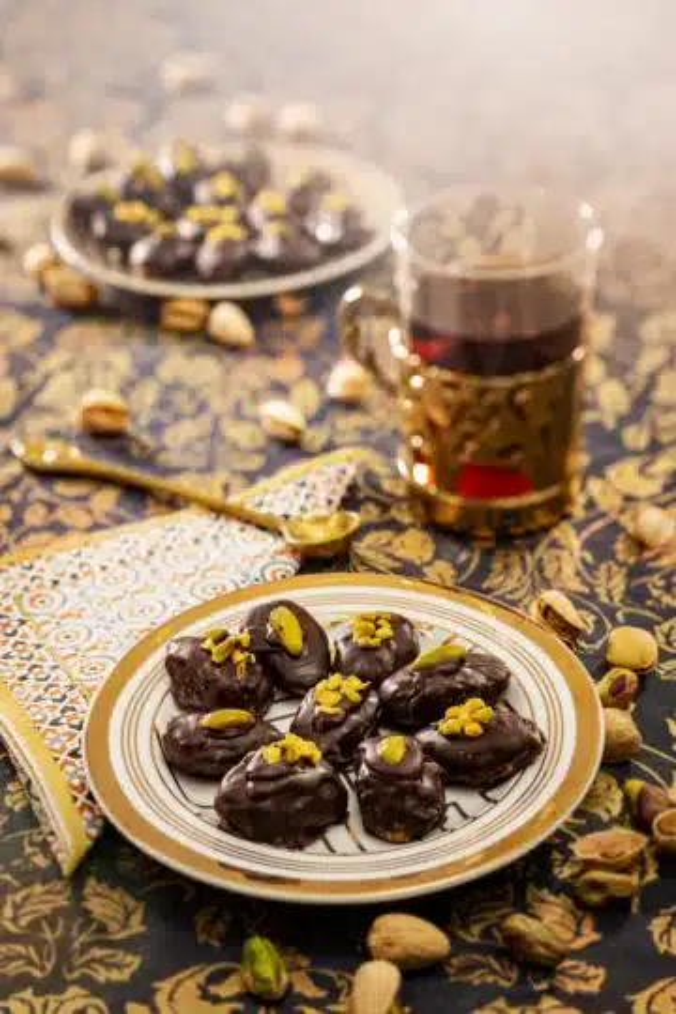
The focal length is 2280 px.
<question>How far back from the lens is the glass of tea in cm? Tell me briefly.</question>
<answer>Depth: 76.9 cm.</answer>
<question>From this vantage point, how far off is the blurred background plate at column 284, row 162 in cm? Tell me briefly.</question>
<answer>Roughly 106.5 cm from the viewpoint.</answer>
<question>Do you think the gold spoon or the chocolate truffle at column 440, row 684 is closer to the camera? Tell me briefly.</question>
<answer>Closer: the chocolate truffle</answer>
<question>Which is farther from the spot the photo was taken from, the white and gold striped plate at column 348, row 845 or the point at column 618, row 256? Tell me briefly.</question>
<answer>The more distant is the point at column 618, row 256.</answer>
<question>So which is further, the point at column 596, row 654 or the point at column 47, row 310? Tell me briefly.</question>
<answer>Probably the point at column 47, row 310.</answer>
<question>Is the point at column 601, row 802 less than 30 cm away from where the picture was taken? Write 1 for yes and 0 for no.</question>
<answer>0</answer>
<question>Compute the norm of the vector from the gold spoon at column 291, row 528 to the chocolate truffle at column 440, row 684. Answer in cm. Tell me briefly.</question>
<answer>I'd say 14.0 cm.</answer>
